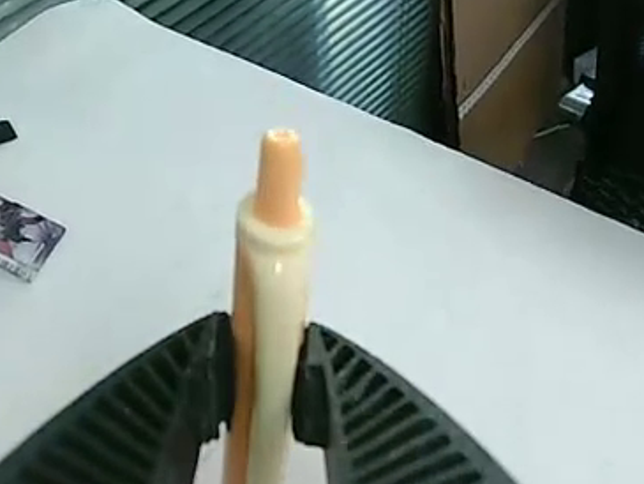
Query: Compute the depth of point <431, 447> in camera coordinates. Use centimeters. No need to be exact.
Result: Depth: 10 centimeters.
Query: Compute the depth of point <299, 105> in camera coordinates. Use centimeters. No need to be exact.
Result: Approximately 64 centimeters.
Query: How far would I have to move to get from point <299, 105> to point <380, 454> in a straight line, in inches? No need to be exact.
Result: Around 22 inches.
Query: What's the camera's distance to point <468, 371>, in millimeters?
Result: That's 469 millimeters.
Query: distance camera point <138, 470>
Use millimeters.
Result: Roughly 97 millimeters from the viewpoint.
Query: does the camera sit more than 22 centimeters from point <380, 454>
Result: No
